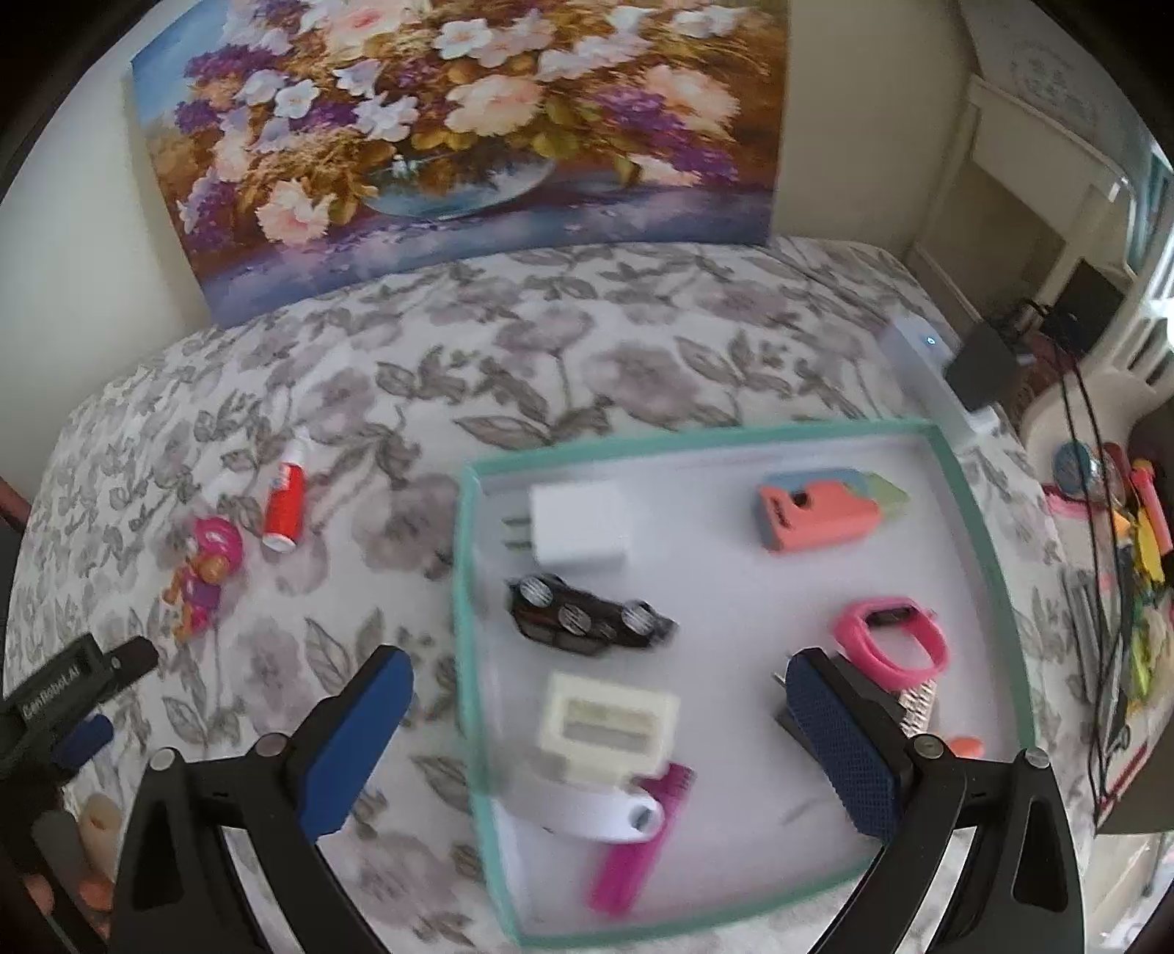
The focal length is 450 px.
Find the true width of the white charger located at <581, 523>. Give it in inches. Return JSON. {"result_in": 1.8}
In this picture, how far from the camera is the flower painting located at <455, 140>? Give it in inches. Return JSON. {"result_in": 10.1}
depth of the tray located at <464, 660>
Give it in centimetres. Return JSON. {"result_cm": 17.6}
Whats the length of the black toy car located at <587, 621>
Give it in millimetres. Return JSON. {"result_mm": 67}
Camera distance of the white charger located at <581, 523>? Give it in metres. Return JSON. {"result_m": 0.204}
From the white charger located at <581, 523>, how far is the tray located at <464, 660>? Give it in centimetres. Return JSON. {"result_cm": 8.0}
